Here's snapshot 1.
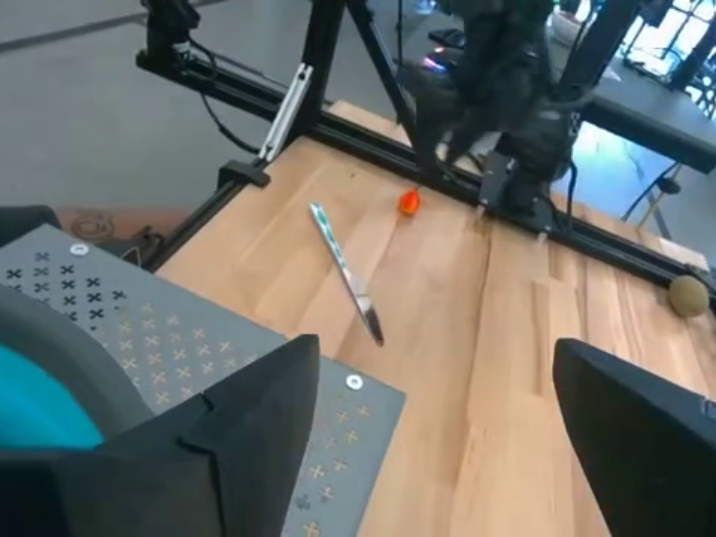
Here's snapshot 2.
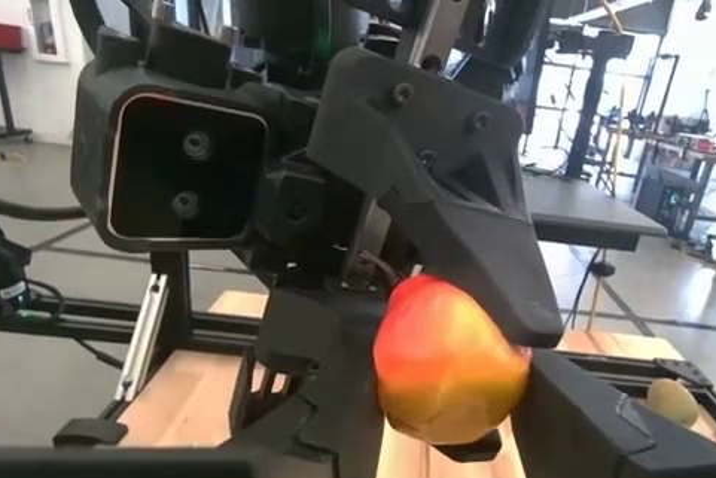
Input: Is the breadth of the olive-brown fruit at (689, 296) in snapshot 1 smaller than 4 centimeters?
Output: no
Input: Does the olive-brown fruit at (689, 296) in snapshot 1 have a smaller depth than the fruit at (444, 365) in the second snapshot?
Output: no
